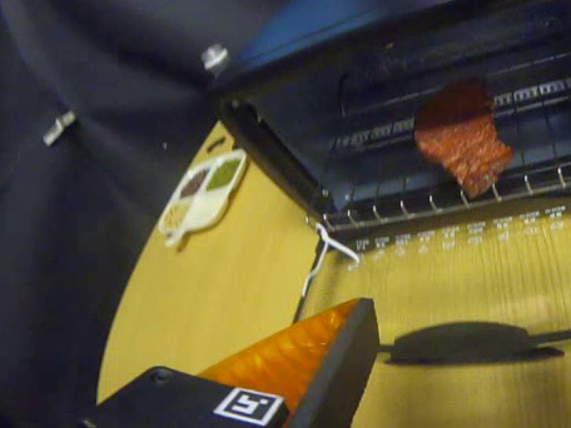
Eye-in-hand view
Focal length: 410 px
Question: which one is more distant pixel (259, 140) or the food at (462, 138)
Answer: pixel (259, 140)

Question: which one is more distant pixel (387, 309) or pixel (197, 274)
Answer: pixel (197, 274)

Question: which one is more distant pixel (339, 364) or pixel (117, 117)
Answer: pixel (117, 117)

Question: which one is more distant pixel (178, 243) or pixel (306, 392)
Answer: pixel (178, 243)

